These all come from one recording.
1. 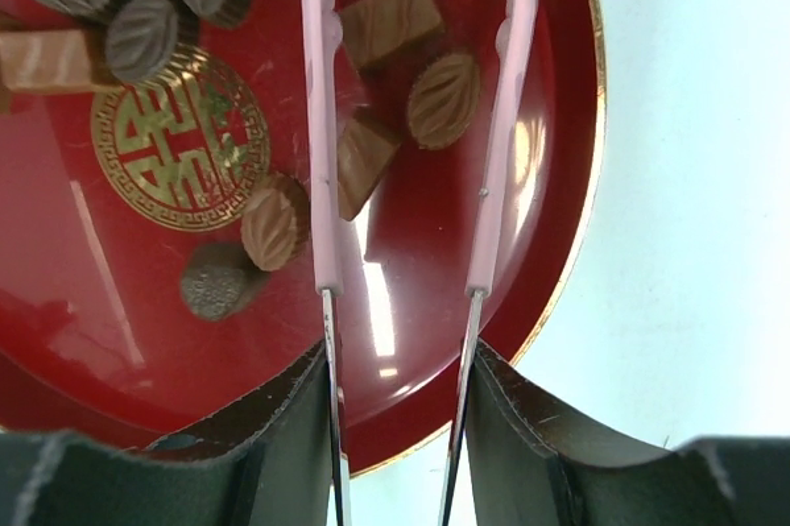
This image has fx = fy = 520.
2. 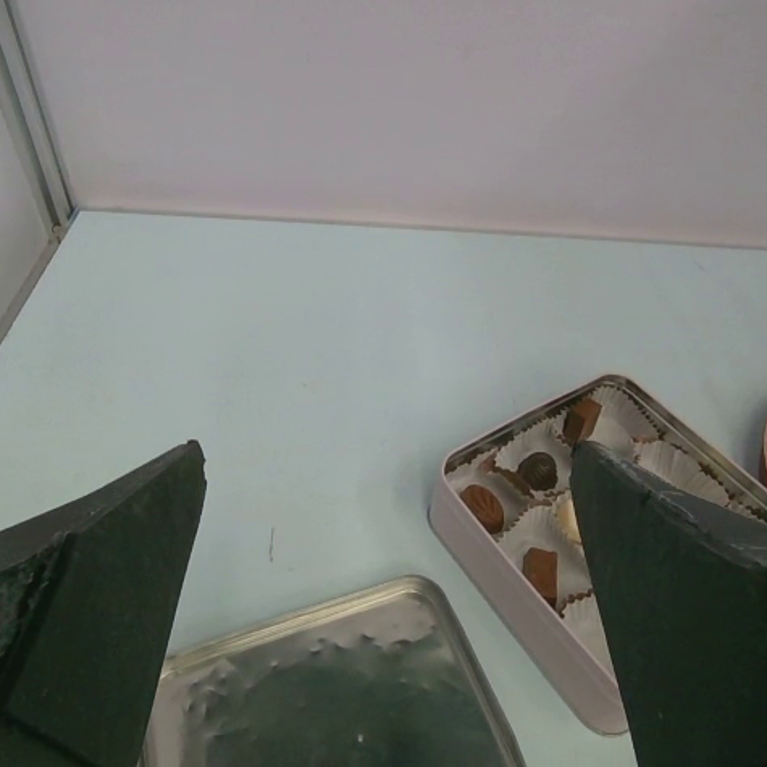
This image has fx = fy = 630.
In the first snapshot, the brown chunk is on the left.
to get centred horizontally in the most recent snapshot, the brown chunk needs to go left.
